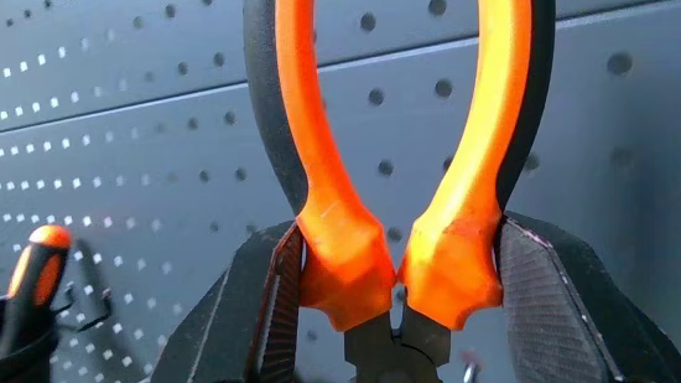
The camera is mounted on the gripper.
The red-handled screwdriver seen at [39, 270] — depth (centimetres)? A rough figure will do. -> Its depth is about 28 centimetres.
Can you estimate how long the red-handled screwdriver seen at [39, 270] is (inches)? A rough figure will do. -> It's about 3 inches long.
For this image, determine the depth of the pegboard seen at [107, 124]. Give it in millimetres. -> Around 269 millimetres.
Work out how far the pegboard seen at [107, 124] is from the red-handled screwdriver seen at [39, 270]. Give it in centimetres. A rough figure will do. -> 9 centimetres
